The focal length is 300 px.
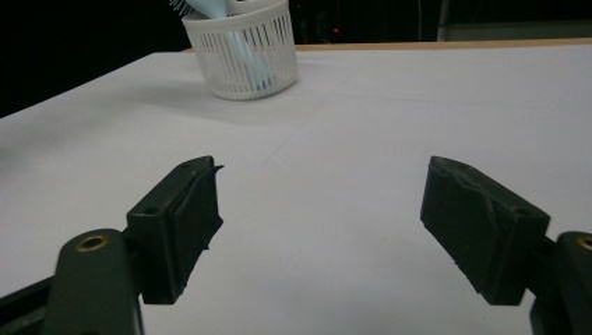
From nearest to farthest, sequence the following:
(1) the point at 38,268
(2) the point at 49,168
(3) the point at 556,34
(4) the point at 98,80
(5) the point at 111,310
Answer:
(5) the point at 111,310
(1) the point at 38,268
(2) the point at 49,168
(4) the point at 98,80
(3) the point at 556,34

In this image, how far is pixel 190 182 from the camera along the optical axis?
0.080 meters

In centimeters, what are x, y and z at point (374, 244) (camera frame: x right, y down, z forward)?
(4.4, 4.3, 16.9)

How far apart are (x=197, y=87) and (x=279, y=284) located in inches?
13.94

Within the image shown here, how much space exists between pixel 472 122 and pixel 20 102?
98.0 cm

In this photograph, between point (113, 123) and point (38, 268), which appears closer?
point (38, 268)

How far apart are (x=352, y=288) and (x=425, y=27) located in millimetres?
1646

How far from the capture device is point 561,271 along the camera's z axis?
59 millimetres

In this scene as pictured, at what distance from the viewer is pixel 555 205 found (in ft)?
0.549

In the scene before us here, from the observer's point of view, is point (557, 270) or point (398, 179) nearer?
point (557, 270)

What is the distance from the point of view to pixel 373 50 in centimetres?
42.5

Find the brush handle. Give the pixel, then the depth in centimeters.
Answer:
(240, 48), 31.8 centimeters

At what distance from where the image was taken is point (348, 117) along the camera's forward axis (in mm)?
286

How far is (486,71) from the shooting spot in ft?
1.011

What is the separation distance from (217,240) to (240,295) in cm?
4.3

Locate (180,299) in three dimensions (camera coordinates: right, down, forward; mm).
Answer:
(-61, 71, 161)

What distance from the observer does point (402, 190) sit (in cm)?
19.8

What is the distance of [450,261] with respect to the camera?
6.04 inches
